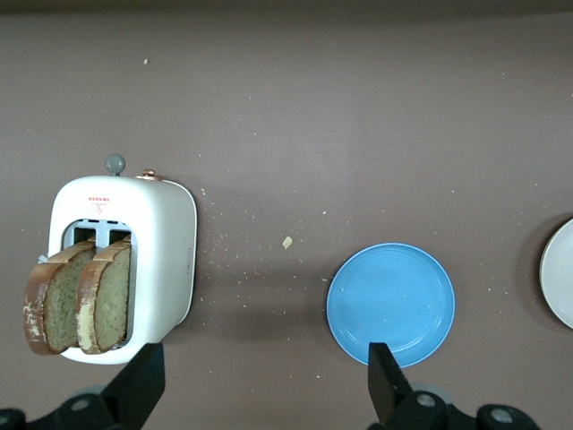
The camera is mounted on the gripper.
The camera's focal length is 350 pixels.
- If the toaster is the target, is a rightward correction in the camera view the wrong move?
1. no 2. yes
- 2
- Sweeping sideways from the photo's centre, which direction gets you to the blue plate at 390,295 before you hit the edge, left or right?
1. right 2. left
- 1
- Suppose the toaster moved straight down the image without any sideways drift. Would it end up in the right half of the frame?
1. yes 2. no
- 2
